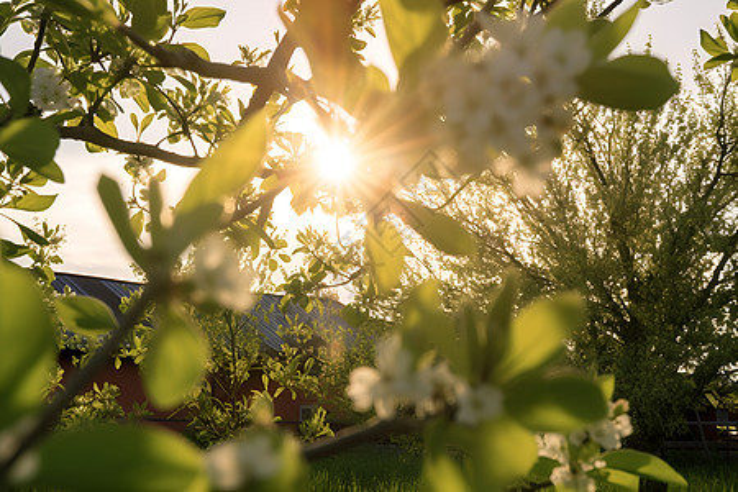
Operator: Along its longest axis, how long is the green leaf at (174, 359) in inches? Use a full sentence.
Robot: The actual length of the green leaf at (174, 359) is close to 1.9 inches.
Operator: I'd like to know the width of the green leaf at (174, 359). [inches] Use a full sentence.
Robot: The span of the green leaf at (174, 359) from edge to edge is 1.1 inches.
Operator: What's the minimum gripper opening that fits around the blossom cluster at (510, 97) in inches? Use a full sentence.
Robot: A grasp on the blossom cluster at (510, 97) requires a jaw opening of about 3.3 inches.
